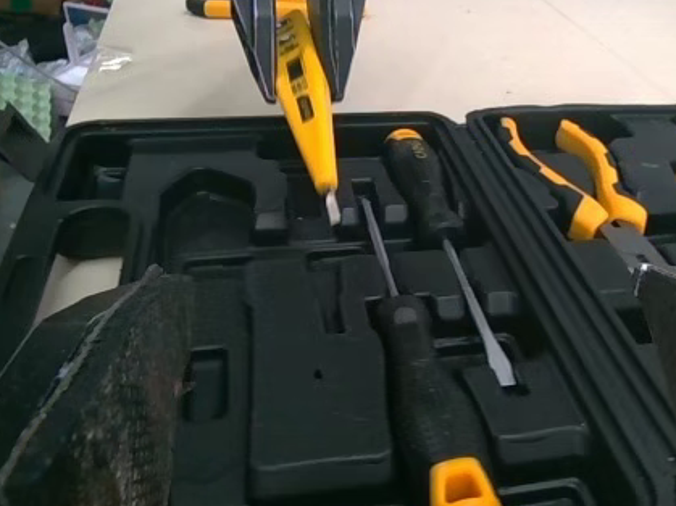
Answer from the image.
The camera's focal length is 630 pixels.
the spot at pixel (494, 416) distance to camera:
189 mm
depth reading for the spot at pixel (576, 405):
191 mm
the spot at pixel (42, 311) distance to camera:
225 mm
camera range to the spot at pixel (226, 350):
222 mm
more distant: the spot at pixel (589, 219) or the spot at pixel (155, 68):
the spot at pixel (155, 68)
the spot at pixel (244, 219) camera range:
280 mm
